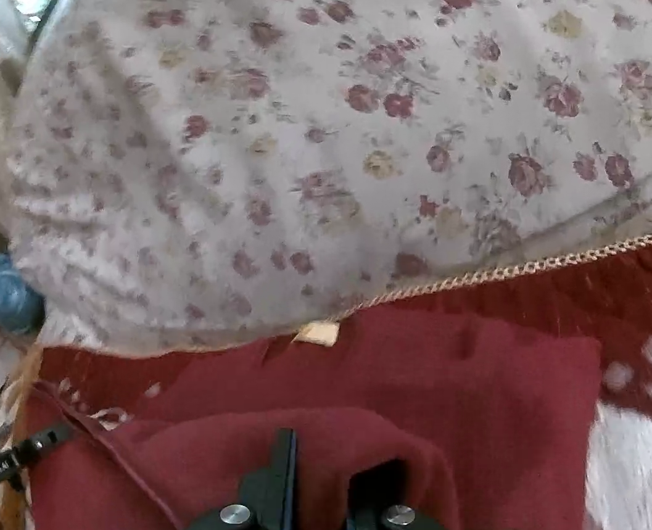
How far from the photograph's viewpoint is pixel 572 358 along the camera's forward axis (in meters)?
0.15

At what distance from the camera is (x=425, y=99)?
247 millimetres

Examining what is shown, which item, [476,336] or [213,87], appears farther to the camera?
[213,87]

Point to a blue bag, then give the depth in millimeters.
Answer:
(5, 296), 800 millimeters

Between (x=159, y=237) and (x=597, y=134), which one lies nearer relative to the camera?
(x=597, y=134)

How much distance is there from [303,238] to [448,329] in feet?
0.48

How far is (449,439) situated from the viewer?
0.512 feet

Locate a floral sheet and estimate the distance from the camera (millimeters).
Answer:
(378, 102), 264 millimeters

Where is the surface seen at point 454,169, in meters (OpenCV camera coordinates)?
(0.088, -0.069, 0.250)

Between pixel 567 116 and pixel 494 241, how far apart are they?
0.11m

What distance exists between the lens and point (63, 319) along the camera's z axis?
0.68m

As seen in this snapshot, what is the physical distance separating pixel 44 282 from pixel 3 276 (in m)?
0.35

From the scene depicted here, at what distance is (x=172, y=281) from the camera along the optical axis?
426 mm

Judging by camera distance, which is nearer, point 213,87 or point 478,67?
point 478,67

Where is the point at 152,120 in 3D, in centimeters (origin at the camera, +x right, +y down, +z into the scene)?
(-18.0, -16.4, 35.7)

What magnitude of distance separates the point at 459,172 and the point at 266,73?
0.18 meters

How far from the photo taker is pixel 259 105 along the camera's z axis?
307 mm

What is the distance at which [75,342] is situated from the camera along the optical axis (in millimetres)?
587

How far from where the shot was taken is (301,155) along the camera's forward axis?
0.30 m
